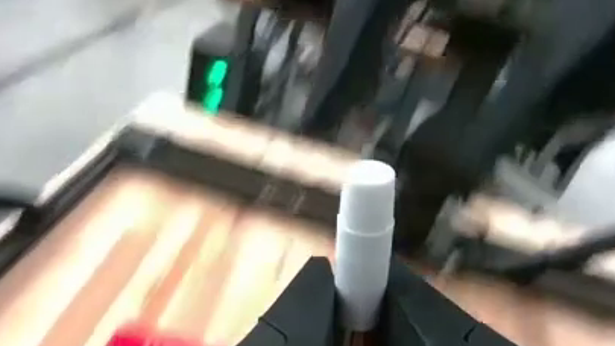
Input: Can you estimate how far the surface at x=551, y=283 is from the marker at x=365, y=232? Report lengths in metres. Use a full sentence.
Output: The distance separating the marker at x=365, y=232 and the surface at x=551, y=283 is roughly 0.613 m.
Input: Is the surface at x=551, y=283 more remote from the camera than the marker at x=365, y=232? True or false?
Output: True
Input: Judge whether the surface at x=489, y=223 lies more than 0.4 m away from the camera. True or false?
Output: True
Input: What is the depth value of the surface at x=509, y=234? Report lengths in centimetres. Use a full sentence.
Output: The distance from the camera to the surface at x=509, y=234 is 66.2 cm.
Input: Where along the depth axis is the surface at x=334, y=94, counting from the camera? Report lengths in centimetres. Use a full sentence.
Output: The z-distance from the camera to the surface at x=334, y=94 is 13.1 cm.
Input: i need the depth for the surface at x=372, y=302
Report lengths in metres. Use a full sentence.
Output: Along the camera's viewing axis, the surface at x=372, y=302 is 0.086 m out.
